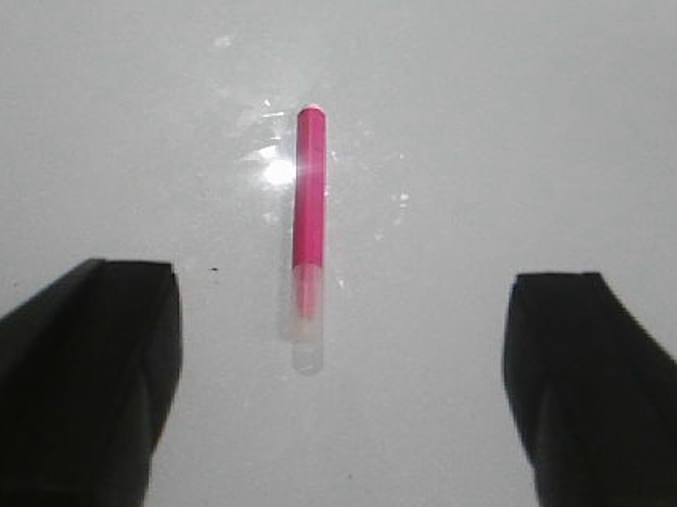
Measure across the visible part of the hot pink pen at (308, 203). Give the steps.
True size ≈ 12.9 cm
Opposite edges: (306, 342), (311, 106)
Apparent size = √((311 − 306)² + (342 − 106)²) = 236 px
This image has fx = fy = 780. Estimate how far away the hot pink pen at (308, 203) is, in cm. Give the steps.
Depth = focal length × true size ÷ apparent size = 780 × 12.9 ÷ 236 = 42.6 cm
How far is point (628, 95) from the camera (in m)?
0.458
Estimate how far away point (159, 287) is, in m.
0.103
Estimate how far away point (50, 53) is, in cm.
46.4
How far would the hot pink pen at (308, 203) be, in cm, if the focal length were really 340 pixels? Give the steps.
Depth = focal length × true size ÷ apparent size = 340 × 12.9 ÷ 236 = 18.6 cm
